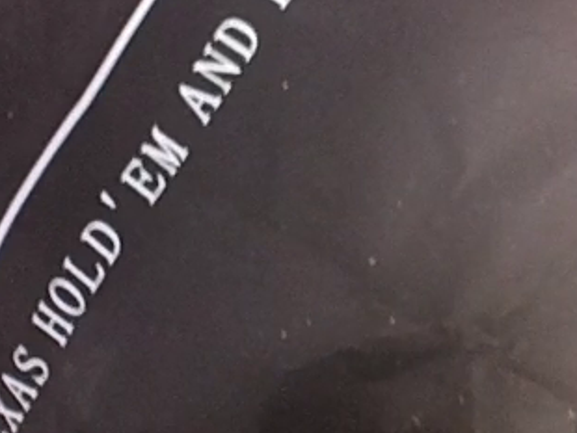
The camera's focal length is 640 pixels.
### Give the 3D distance separating the surface at 445,77 and the surface at 155,77. Tell me briefly.
Measured point to point, the surface at 445,77 and the surface at 155,77 are 4.5 cm apart.

### I'd like the distance from the camera to the surface at 445,77. Tell me briefly.
Measured from the camera, the surface at 445,77 is 9.2 cm away.

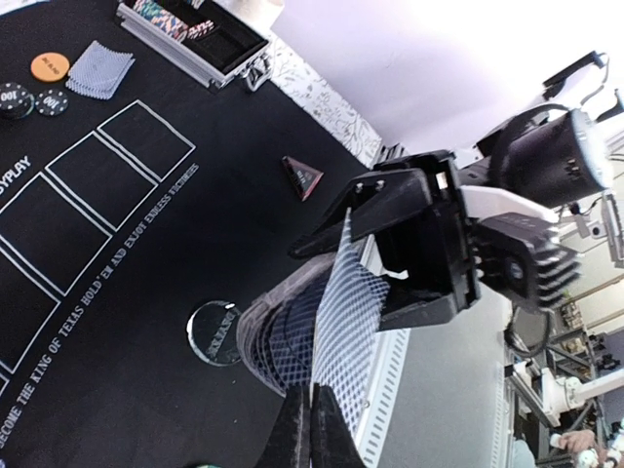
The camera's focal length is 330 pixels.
### Give the 3D distance separating the surface at 240,339 and the surface at 483,201. Tell me briefly.
Measured point to point, the surface at 240,339 and the surface at 483,201 are 14.4 cm apart.

### I'd like the distance from the camera to the surface at 82,324. Tell me briefly.
Measured from the camera, the surface at 82,324 is 21.2 cm away.

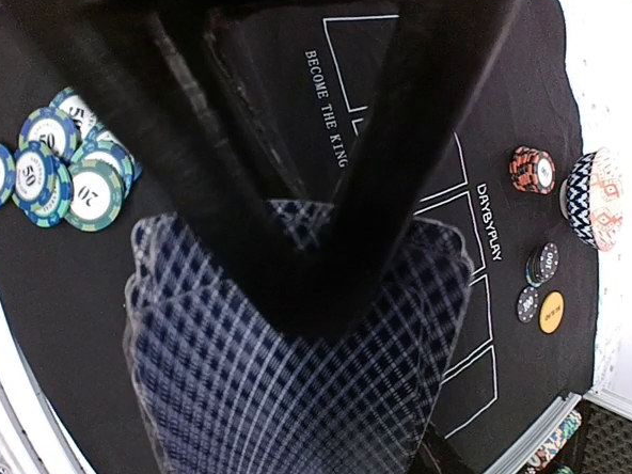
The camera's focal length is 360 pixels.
### Give the 3D distance separating the surface at 58,238 and the surface at 559,142. Tell me briefly.
Measured point to point, the surface at 58,238 and the surface at 559,142 are 47.7 cm apart.

### I'd like the distance from the camera to the surface at 56,394. Tell me briefly.
Measured from the camera, the surface at 56,394 is 17.3 cm away.

